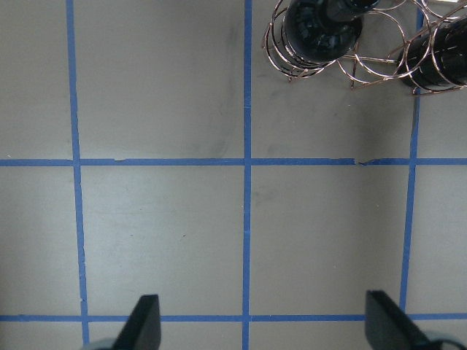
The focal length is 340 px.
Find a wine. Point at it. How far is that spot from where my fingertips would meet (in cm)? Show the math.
Where the fingertips would meet: at (260, 299), depth ~ 16.0 cm
Wine: at (322, 28), depth ~ 28.6 cm
Forward = object depth - fingertip depth = 28.6 - 16.0 = 12.6 cm
Right of the fingertips ~ 6.1 cm
Down from the fingertips ~ -18.3 cm
Straight-line distance = sqrt(forward**2 + right**2 + down**2) = sqrt(12.6**2 + 6.1**2 + (-18.3)**2) = 23.0 cm
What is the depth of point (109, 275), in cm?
50.2
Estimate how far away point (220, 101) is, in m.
0.472
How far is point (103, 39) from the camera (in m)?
0.460
